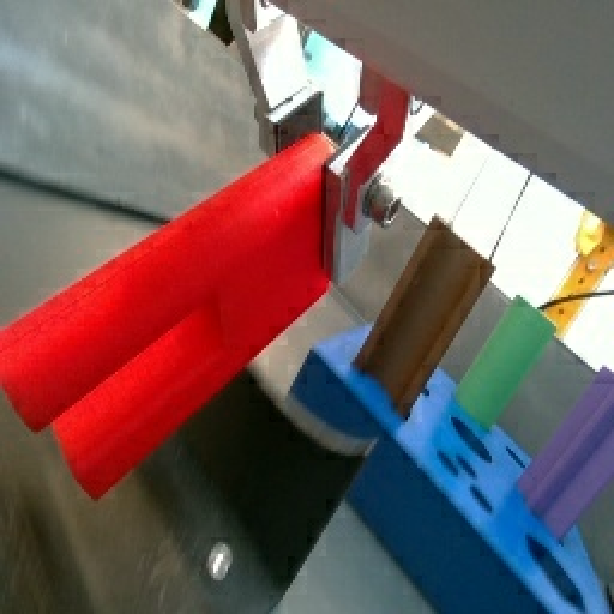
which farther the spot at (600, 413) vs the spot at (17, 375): The spot at (600, 413).
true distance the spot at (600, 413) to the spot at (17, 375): 13.5 in.
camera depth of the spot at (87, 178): 12.6 in.
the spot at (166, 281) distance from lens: 3.9 in.
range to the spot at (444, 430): 11.9 in.
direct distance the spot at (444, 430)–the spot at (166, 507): 8.8 in.
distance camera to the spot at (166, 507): 6.4 in.
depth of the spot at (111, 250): 11.6 in.
